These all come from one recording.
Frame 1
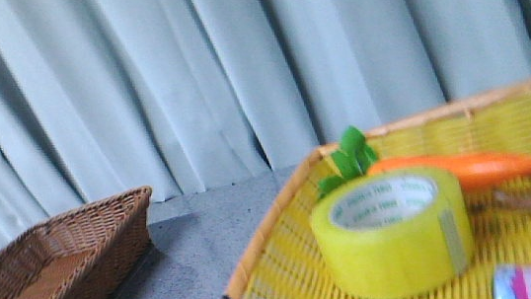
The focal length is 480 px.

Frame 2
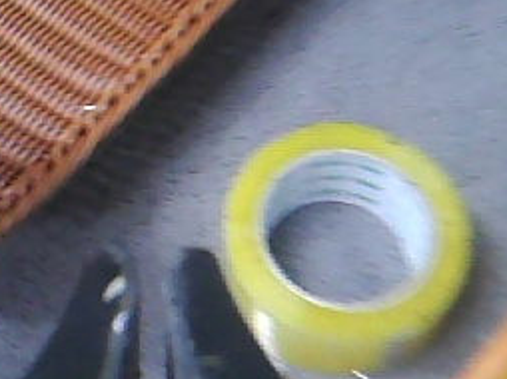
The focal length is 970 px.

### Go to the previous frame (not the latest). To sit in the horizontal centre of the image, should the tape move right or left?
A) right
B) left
B

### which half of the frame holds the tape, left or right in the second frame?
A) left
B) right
B

